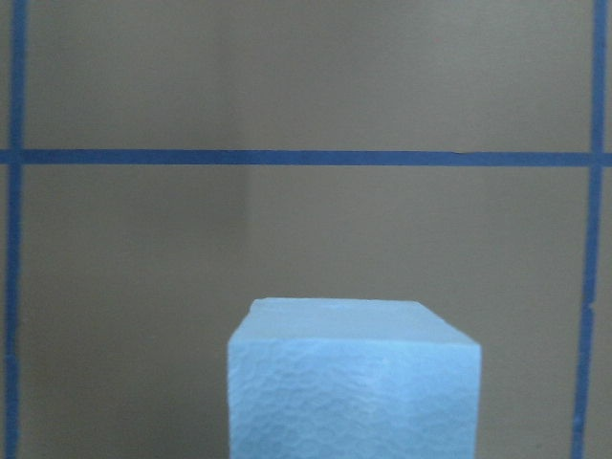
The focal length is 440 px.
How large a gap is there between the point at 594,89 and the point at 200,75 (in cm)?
27.5

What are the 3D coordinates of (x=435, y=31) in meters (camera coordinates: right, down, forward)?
(0.090, -0.139, 0.307)

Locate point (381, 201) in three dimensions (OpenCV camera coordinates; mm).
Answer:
(53, -21, 311)

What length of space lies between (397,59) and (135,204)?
207mm

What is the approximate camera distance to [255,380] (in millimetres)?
124

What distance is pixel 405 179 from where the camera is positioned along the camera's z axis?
12.24 inches

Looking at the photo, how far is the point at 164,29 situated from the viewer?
0.303 m

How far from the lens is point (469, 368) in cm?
12.5

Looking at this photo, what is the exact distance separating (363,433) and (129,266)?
23.3 cm

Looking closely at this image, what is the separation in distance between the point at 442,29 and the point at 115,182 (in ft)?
0.819

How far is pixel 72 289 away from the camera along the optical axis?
0.309 m

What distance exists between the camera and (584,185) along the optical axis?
313 millimetres

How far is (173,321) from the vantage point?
12.28 inches

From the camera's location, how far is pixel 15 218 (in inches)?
12.04

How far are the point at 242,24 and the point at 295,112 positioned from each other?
69 mm

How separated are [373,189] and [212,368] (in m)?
0.170

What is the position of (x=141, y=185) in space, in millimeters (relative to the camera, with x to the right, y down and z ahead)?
(-114, -32, 307)

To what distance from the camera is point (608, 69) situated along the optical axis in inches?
12.18
